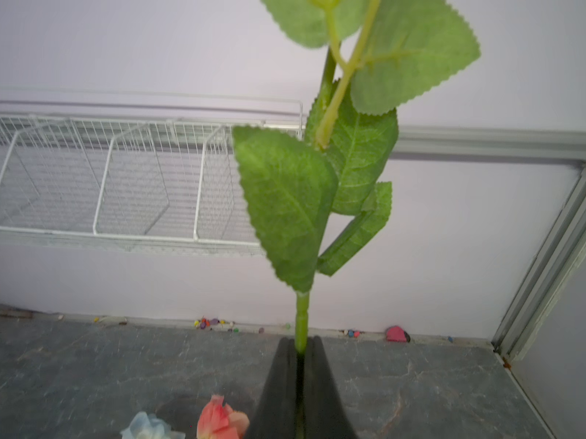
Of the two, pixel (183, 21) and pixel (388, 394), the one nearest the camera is pixel (183, 21).
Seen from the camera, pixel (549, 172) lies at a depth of 35cm.
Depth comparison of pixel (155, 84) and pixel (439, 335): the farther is pixel (439, 335).
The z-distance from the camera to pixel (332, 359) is 48cm.
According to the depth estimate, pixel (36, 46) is 33cm from the camera.
